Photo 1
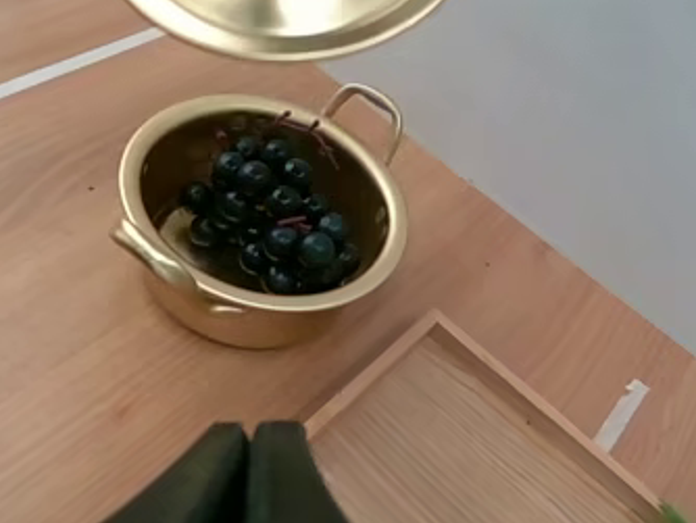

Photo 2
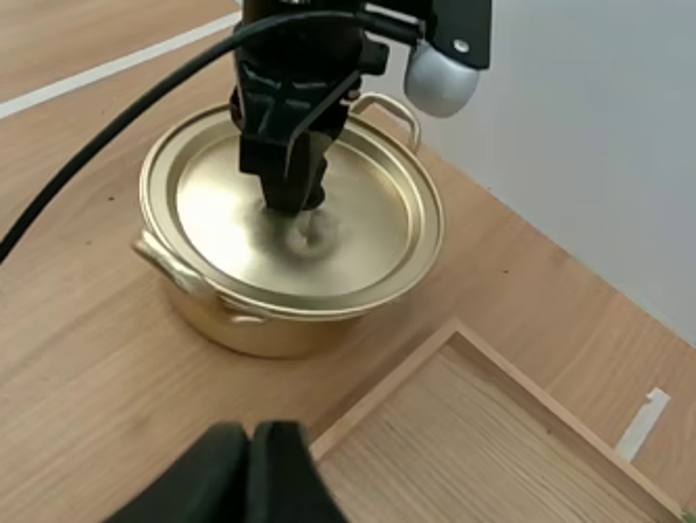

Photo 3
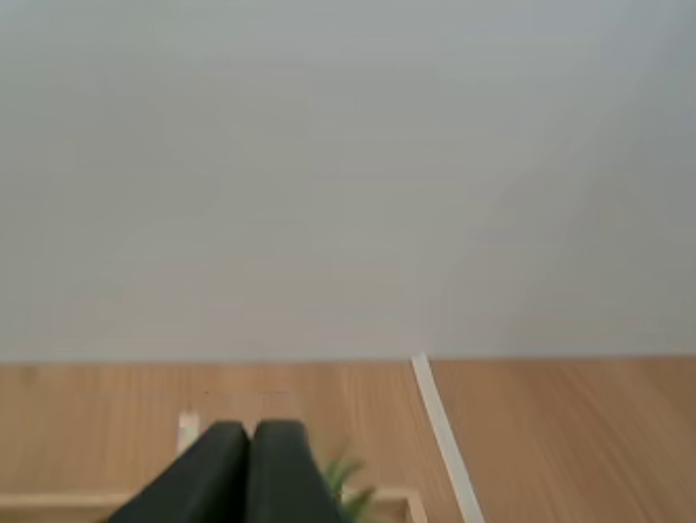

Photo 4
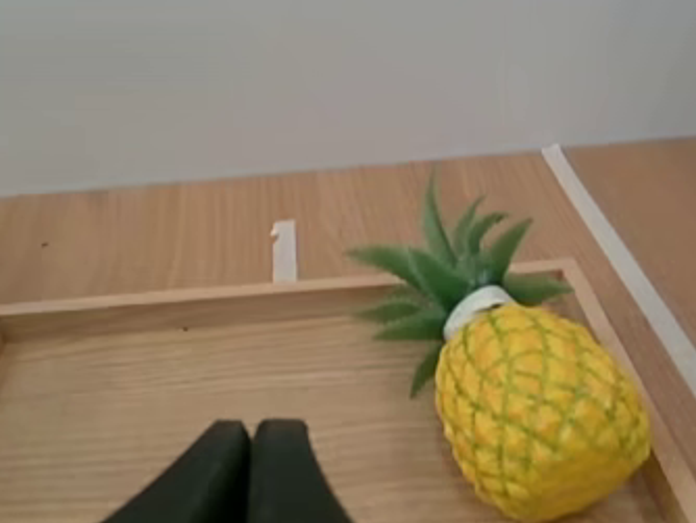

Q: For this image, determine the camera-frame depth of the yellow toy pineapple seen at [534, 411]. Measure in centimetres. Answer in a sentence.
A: The distance between the camera and the yellow toy pineapple seen at [534, 411] comes out to 23.1 cm.
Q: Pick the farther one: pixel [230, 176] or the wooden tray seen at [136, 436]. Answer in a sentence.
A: Given pixel [230, 176] and the wooden tray seen at [136, 436], the farther one from the lens is pixel [230, 176].
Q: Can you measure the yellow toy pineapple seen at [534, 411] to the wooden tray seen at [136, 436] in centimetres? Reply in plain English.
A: Straight-line distance, the yellow toy pineapple seen at [534, 411] to the wooden tray seen at [136, 436]: 15.3 cm.
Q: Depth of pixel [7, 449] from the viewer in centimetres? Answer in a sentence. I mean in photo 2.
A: Pixel [7, 449] sits 39.6 cm from the camera.
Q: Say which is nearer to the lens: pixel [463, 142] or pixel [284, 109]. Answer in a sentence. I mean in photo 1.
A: Measured from the camera, the closer of pixel [463, 142] and pixel [284, 109] is pixel [284, 109].
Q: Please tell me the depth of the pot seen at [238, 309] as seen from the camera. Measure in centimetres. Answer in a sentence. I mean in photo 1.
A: The pot seen at [238, 309] is at a depth of 41.6 cm.
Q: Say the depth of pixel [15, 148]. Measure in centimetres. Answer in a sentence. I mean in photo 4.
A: Pixel [15, 148] lies at roughly 47.2 cm from the camera.
